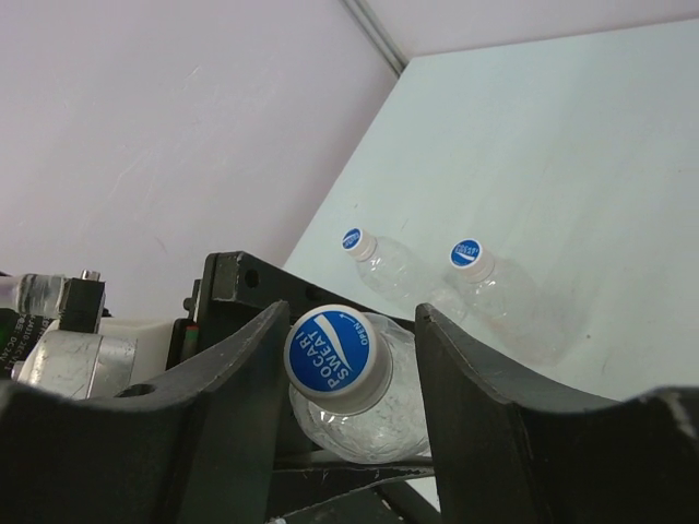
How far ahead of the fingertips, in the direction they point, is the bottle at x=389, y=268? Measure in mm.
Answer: 209 millimeters along the approach axis.
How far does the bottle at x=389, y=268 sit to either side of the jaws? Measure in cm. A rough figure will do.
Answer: That's 4 centimeters right.
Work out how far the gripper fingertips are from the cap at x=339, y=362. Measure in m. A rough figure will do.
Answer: Roughly 0.03 meters.
